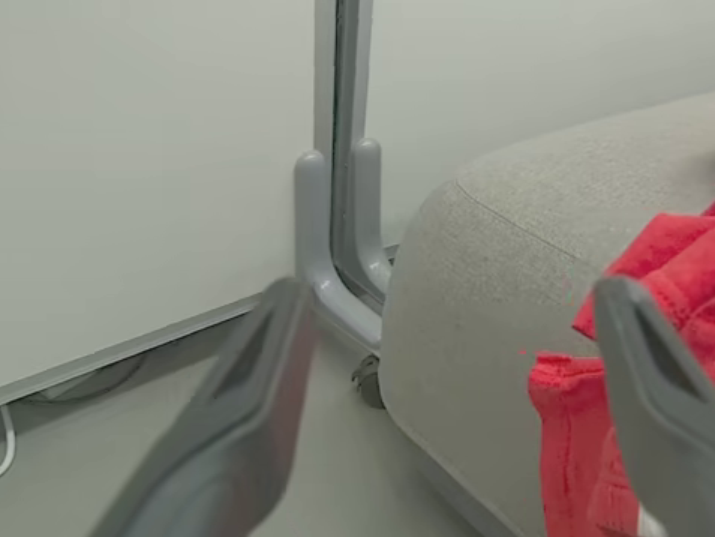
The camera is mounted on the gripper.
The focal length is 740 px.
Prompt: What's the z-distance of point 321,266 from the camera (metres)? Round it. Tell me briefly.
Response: Point 321,266 lies at roughly 0.91m from the camera.

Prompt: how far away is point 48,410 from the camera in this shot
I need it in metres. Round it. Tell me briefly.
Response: The depth of point 48,410 is 0.84m.

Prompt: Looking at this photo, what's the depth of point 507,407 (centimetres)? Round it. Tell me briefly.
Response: The camera sees point 507,407 at a depth of 51cm.

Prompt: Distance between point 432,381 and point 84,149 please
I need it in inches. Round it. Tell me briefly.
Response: A straight line from point 432,381 to point 84,149 would be 15in long.

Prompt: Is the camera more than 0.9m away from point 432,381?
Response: no

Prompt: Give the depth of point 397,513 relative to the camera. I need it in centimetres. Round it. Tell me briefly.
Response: From where the picture was taken, point 397,513 is about 72cm away.

